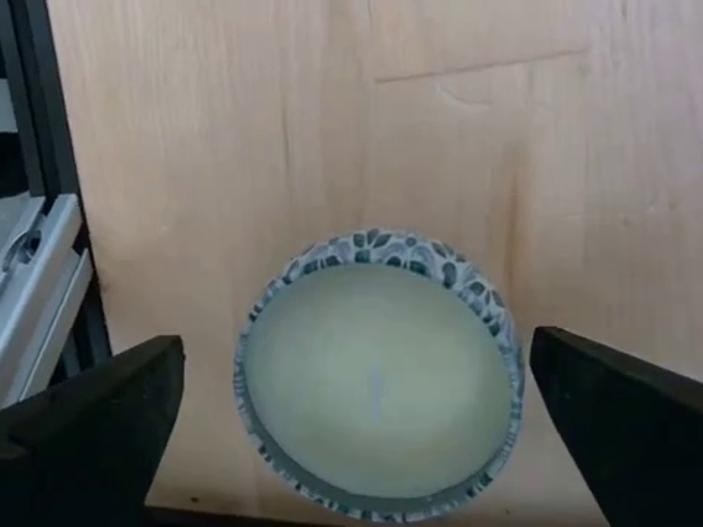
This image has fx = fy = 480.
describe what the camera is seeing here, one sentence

Two black gripper fingers sit either side of a round bowl with a blue-grey leaf-patterned rim and a pale inside, on a light wood surface with some metal and black framing at the left edge.

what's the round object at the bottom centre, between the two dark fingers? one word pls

Bowl

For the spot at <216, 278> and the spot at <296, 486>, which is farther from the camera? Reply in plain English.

The spot at <216, 278> is further.

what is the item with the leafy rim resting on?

A light wooden surface

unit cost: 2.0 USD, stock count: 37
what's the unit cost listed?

The unit cost is 2.0 USD.

